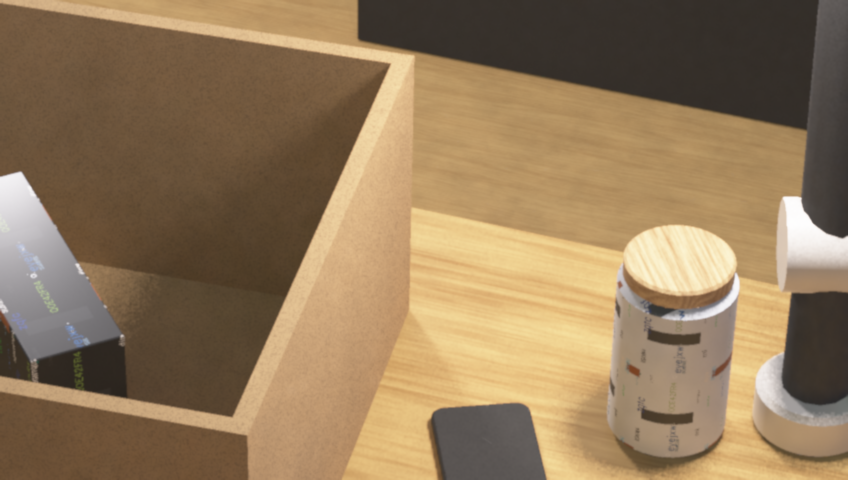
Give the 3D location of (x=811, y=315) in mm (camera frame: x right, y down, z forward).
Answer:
(257, 50, 2074)

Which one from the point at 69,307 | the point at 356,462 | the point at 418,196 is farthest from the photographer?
the point at 418,196

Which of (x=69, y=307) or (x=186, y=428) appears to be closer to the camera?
(x=186, y=428)

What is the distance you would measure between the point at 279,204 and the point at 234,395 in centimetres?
14.1

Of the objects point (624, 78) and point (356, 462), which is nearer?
point (356, 462)

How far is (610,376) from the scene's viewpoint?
212.2 centimetres

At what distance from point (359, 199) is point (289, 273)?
23.9 cm

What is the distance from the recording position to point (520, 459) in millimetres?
2108

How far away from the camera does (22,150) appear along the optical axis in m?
2.23

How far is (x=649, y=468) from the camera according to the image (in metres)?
2.12

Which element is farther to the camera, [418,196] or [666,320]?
[418,196]

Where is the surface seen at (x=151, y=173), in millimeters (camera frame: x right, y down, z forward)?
(-192, -47, 2211)

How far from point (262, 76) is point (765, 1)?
149.9cm

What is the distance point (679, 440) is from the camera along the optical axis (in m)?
2.11

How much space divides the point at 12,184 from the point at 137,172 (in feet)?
0.51

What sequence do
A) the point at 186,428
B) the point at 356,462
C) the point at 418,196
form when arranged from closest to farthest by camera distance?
1. the point at 186,428
2. the point at 356,462
3. the point at 418,196

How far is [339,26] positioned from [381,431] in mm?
1691

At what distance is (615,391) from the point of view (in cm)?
211.4

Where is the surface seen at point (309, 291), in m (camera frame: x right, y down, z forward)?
(-0.070, 0.031, 1.909)

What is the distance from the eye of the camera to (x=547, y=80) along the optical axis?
370.2cm

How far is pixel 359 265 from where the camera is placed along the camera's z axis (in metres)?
2.04

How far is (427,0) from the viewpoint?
3.69m

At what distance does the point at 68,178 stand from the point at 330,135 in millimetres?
207
